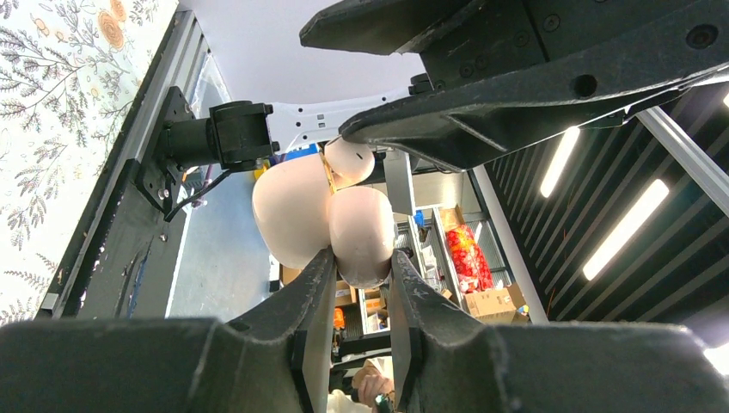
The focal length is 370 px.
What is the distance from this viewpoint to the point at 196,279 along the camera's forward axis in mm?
525

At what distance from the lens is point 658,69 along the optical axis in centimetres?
11.5

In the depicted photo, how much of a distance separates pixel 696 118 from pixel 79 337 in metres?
2.760

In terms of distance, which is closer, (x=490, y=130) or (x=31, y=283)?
(x=490, y=130)

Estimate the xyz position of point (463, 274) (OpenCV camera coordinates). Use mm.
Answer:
(1067, 695, 4043)

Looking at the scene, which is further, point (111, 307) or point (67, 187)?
point (111, 307)

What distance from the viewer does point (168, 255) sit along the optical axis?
0.462 metres

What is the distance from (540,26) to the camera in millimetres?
146

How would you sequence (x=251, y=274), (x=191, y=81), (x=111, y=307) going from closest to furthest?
(x=111, y=307) → (x=191, y=81) → (x=251, y=274)

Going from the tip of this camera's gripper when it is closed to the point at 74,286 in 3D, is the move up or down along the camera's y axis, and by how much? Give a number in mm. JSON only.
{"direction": "down", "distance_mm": 49}

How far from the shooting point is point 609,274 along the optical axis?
3.010 metres

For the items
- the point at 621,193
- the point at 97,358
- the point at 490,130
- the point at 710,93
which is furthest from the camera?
the point at 621,193

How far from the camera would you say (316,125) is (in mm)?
471

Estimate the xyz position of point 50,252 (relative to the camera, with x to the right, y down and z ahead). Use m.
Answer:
(-0.256, 0.034, 0.296)

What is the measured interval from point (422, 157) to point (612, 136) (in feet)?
10.723

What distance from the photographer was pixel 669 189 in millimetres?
2294

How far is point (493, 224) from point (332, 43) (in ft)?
14.842

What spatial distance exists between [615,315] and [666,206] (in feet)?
3.554

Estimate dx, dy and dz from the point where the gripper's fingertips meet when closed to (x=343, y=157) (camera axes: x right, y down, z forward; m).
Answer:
(-0.006, -0.037, -0.022)

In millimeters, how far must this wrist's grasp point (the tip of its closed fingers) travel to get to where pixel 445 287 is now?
4163

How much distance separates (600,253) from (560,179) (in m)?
0.848

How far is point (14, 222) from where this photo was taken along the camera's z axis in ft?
0.886

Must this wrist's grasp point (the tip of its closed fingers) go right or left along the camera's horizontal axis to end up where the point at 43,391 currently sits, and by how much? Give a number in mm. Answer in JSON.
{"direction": "left", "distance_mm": 24}

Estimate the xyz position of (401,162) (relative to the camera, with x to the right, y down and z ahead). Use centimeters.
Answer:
(11.1, -15.0, 115.4)

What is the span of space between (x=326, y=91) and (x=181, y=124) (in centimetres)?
42.4

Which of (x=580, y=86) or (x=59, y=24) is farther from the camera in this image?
(x=59, y=24)

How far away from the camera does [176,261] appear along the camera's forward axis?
478mm
